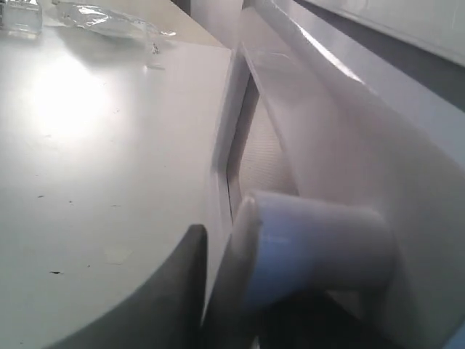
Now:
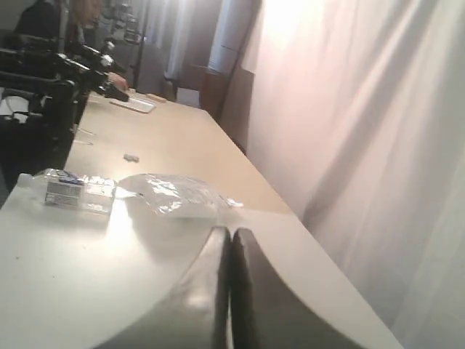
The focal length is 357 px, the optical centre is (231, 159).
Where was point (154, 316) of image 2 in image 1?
on the gripper
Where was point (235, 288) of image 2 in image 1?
on the gripper
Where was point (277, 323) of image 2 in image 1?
on the gripper
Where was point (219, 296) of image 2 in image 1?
on the gripper
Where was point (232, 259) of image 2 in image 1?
on the gripper
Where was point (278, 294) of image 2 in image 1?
on the gripper
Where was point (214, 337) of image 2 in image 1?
on the gripper
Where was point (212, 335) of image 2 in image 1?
on the gripper
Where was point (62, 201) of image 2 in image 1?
out of view
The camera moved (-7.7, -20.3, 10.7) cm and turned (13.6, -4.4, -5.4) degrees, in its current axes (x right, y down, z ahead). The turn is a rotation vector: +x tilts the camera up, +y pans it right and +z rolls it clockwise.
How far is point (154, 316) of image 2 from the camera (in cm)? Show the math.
Match in image 1: it moves with the camera, so can't triangulate
Estimated depth ≈ 6.8 cm
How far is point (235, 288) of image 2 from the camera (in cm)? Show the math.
Match in image 1: it moves with the camera, so can't triangulate
Estimated depth ≈ 9.0 cm
